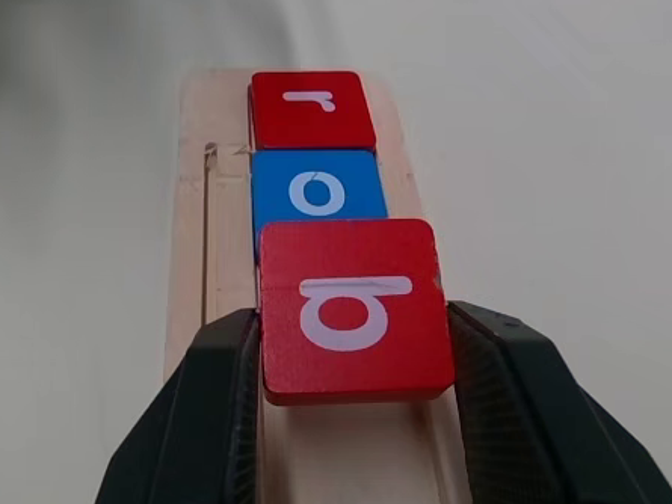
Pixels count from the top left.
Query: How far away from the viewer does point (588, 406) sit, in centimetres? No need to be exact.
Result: 7 centimetres
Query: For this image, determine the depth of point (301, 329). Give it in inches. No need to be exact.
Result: 4 inches
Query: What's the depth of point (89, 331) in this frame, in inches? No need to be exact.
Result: 5 inches
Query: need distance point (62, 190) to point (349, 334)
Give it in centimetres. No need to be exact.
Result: 10 centimetres
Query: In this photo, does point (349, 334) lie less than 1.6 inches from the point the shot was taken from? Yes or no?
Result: No
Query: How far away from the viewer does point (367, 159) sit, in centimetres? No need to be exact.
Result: 15 centimetres
